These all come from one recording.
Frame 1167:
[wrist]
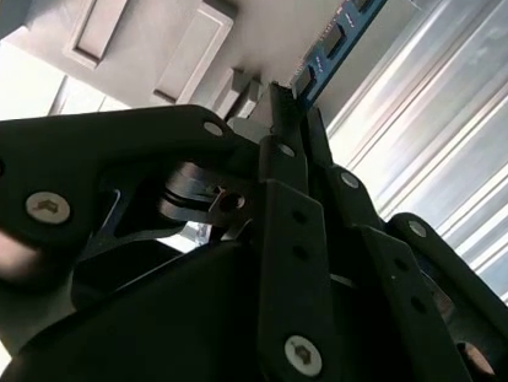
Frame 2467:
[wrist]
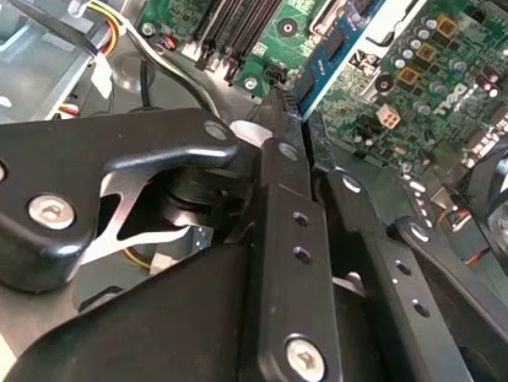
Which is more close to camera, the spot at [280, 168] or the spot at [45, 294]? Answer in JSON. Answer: {"value": "spot at [45, 294]"}
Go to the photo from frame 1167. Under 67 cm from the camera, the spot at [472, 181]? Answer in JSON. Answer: {"value": true}
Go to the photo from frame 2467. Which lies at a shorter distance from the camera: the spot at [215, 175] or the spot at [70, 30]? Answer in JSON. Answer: {"value": "spot at [215, 175]"}
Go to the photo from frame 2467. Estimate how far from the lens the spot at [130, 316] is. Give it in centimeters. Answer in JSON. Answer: {"value_cm": 7.0}
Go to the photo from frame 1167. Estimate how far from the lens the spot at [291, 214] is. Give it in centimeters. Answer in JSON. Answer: {"value_cm": 9.7}
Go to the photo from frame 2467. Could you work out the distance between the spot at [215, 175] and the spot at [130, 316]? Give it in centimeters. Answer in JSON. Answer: {"value_cm": 5.1}
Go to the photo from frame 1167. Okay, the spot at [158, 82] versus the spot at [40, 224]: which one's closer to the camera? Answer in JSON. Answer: {"value": "spot at [40, 224]"}
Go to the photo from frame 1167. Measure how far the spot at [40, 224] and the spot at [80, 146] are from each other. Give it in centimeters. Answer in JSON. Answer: {"value_cm": 2.2}
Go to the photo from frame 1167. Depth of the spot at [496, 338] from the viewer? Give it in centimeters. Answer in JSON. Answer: {"value_cm": 10.2}
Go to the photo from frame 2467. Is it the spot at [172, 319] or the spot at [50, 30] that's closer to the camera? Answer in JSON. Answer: {"value": "spot at [172, 319]"}
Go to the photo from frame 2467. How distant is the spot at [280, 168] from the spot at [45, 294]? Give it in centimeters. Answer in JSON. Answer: {"value_cm": 6.4}
